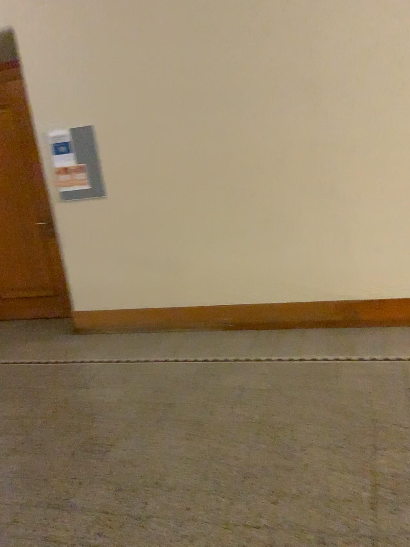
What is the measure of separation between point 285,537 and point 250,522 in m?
0.17

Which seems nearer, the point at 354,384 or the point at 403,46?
the point at 354,384

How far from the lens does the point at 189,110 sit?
13.5ft

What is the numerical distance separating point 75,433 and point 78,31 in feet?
10.2

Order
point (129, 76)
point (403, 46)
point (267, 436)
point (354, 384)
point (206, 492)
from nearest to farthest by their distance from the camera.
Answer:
1. point (206, 492)
2. point (267, 436)
3. point (354, 384)
4. point (403, 46)
5. point (129, 76)

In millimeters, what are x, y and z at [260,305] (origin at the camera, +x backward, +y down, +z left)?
(-4388, 269, -467)

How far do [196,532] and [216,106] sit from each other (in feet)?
9.93

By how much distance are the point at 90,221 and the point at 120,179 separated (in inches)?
19.3

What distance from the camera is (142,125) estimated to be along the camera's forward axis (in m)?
4.28

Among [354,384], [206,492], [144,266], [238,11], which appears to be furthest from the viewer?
[144,266]

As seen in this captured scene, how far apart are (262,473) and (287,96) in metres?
2.67

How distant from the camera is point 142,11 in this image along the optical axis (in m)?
4.04

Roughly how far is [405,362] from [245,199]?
5.64 feet

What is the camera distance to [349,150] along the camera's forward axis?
3.84m

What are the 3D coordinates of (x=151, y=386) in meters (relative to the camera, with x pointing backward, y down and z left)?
(-3.61, 0.78, 0.36)

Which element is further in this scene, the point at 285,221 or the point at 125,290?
the point at 125,290

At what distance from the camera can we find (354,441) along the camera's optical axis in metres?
2.65

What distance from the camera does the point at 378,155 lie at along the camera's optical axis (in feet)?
12.4

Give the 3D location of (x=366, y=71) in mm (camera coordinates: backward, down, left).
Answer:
(-3657, -1419, -1134)

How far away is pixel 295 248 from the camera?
4.17 metres

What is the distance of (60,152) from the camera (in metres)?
4.54

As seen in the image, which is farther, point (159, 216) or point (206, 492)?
point (159, 216)

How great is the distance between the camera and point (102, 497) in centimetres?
250
